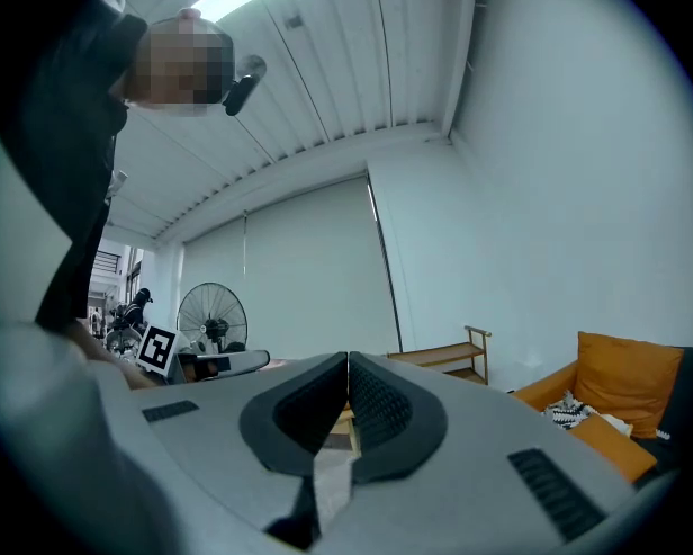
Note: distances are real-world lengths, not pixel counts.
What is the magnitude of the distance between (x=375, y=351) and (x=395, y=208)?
132.2cm

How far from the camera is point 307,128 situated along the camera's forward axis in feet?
4.613

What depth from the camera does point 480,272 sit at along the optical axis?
119.4 cm

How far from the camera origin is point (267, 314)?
1818 mm

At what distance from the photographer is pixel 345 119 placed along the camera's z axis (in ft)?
4.437

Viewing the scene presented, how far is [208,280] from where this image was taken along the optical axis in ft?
7.019

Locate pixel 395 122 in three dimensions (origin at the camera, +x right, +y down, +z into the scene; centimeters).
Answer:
(51.3, -165.6, 139.1)

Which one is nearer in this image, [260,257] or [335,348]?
[335,348]

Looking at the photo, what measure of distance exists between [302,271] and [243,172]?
152.9cm

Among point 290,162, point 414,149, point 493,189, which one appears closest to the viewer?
point 493,189

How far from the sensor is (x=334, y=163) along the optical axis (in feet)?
5.463

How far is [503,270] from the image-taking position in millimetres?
1132

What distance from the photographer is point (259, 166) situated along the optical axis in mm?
1753

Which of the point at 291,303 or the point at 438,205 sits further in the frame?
the point at 291,303

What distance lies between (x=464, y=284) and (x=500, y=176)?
0.949m

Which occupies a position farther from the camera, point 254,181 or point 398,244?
point 254,181

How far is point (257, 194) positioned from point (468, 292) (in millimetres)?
2516

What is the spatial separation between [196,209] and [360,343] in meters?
3.013

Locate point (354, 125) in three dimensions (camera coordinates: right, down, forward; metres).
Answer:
(0.079, -1.595, 1.428)

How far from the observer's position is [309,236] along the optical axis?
1801 mm

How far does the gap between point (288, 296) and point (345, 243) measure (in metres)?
0.825

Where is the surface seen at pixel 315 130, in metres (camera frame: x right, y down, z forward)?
(-0.336, -1.544, 1.439)

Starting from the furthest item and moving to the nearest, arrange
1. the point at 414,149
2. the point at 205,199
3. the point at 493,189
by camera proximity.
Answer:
the point at 205,199
the point at 414,149
the point at 493,189
